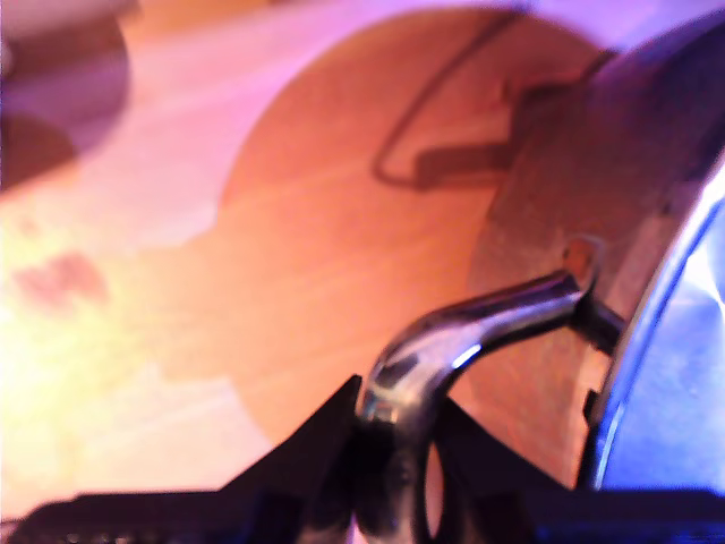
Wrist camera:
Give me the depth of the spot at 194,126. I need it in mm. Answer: 229 mm
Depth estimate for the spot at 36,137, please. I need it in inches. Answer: 8.7 in
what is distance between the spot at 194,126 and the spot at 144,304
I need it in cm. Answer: 8.7 cm
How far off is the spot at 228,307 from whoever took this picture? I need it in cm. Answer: 25.0 cm
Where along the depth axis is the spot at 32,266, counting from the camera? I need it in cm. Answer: 23.4 cm
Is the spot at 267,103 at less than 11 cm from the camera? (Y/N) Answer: N
